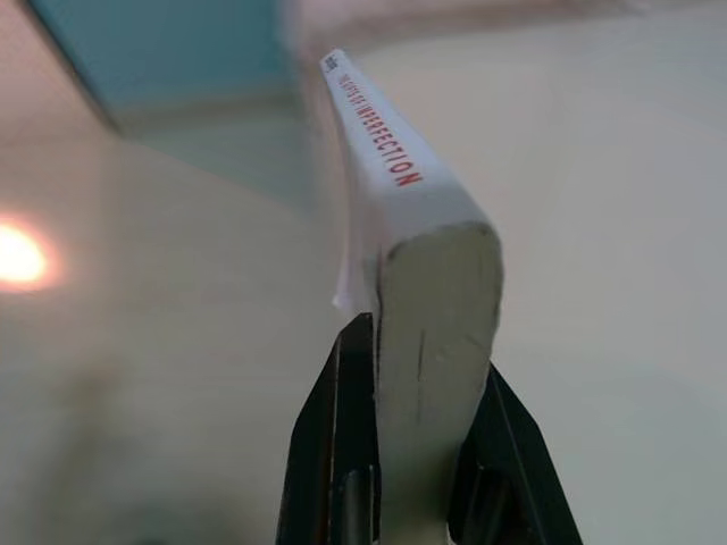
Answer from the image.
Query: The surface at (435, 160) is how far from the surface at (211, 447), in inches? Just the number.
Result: 31.3
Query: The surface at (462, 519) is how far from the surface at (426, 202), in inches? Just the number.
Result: 1.9
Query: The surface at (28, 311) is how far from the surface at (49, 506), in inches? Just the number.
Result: 13.6
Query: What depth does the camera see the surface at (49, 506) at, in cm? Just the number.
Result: 73.3
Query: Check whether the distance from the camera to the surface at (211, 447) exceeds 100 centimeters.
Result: no
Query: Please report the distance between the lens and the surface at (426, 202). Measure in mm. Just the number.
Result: 63
